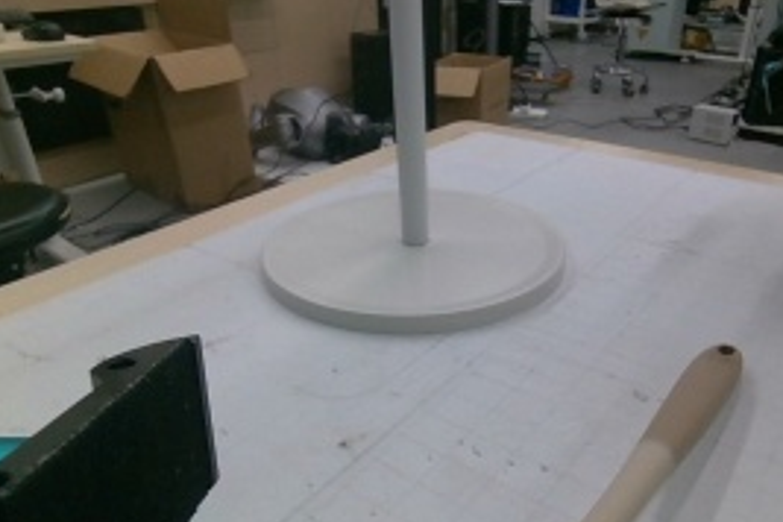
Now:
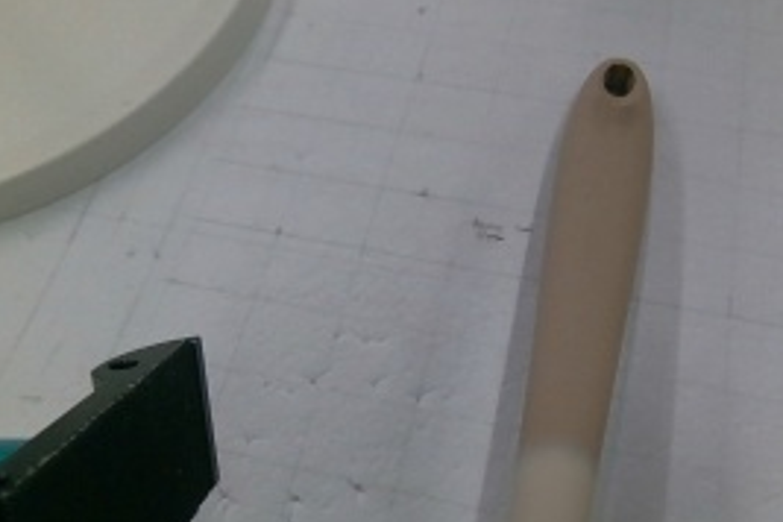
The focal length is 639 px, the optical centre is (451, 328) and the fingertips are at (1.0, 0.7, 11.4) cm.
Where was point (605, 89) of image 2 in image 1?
[718, 351]
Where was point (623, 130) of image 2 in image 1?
[723, 365]
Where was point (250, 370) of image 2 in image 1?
[502, 413]
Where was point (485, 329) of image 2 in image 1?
[628, 429]
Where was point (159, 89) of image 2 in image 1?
[493, 304]
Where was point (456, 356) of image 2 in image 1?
[610, 435]
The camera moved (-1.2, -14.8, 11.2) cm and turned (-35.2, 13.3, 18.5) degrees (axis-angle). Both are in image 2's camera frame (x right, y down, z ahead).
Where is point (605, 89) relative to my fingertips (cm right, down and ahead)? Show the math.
Match in image 1: (718, 351)
Lens distortion: small
Without the rotation = (718, 351) rotated by (35.2, -13.3, -18.5) degrees = (516, -152)
Parallax in y = -152 - 89 = -241 px
Pixels from centre = -152 - 328 = -480 px
Depth = (focal length * move down - pixels from centre * move ahead) / parallax = (639 * (-14.8) - (-480) * 11.2) / (-241) = (-9457.2 - (-5376)) / (-241) = -4081.2 / (-241) = 16.9 cm
Right of the camera = (x - centre x) * depth / focal length = (605 - 451) * 16.9 / 639 = 4.1 cm
Down from the camera = (y - centre y) * depth / focal length = (89 - 328) * 16.9 / 639 = -6.3 cm
From the fingertips = (right, down, depth) - fingertips = (4.1, -6.3, 16.9) - (1.0, 0.7, 11.4) = (3.1, -7.0, 5.5) cm
Is that point where the fingertips would close? no
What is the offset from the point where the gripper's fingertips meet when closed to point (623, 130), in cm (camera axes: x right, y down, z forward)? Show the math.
Match in image 1: (723, 365)
Lens distortion: small
Without the rotation = (723, 365) rotated by (35.2, -13.3, -18.5) degrees = (524, -134)
Parallax in y = -134 - 130 = -264 px
Pixels from centre = -134 - 328 = -462 px
Depth = (focal length * move down - pixels from centre * move ahead) / parallax = (639 * (-14.8) - (-462) * 11.2) / (-264) = (-9457.2 - (-5174.4)) / (-264) = -4282.8 / (-264) = 16.2 cm
Right of the camera = (x - centre x) * depth / focal length = (623 - 451) * 16.2 / 639 = 4.4 cm
Down from the camera = (y - centre y) * depth / focal length = (130 - 328) * 16.2 / 639 = -5.0 cm
From the fingertips = (right, down, depth) - fingertips = (4.4, -5.0, 16.2) - (1.0, 0.7, 11.4) = (3.4, -5.7, 4.8) cm
Is that point where the fingertips would close? no
